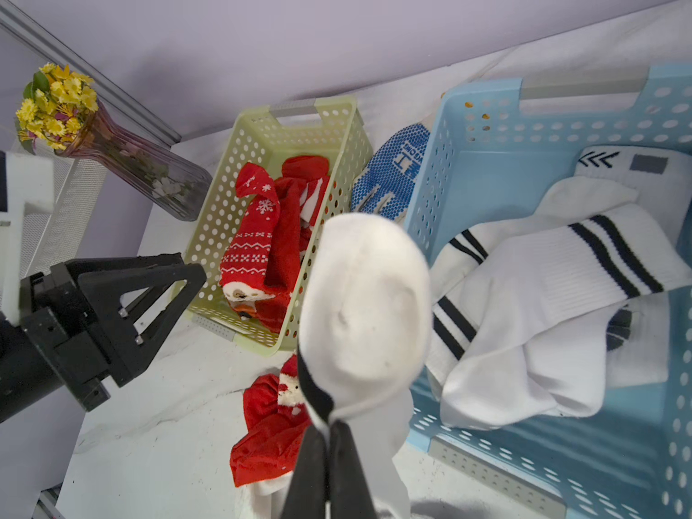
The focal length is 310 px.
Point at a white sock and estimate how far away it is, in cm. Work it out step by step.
Location: (552, 276)
Edge pixels: (441, 404), (648, 215)
Apparent span = √((648 − 441)² + (404 − 215)²) = 280 px
Real span ≈ 21.3 cm
Distance from the camera = focal length × real span ÷ apparent span = 310 × 21.3 ÷ 280 = 23.6 cm
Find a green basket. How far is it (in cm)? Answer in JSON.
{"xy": [264, 141], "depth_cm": 50.2}
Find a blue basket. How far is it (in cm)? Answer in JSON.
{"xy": [649, 467], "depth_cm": 22.1}
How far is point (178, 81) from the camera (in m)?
0.580
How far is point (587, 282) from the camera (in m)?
0.230
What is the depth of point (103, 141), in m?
0.432
